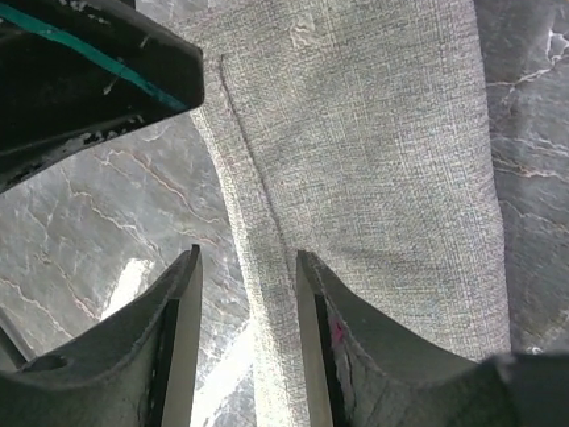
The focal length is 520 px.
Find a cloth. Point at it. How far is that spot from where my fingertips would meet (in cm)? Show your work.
Where the fingertips would meet: pixel (248, 264), depth ≈ 14.9 cm
Cloth: pixel (341, 121), depth ≈ 14.4 cm
Ahead = object depth − fingertip depth = 14.4 − 14.9 = -0.5 cm
Right of the fingertips ≈ 2.6 cm
Down from the fingertips ≈ -4.0 cm
Straight-line distance = √(ahead² + right² + down²) = √((-0.5)² + 2.6² + (-4.0)²) = 4.8 cm
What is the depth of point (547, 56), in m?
0.137
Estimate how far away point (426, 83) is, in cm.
13.3
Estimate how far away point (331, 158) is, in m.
0.148
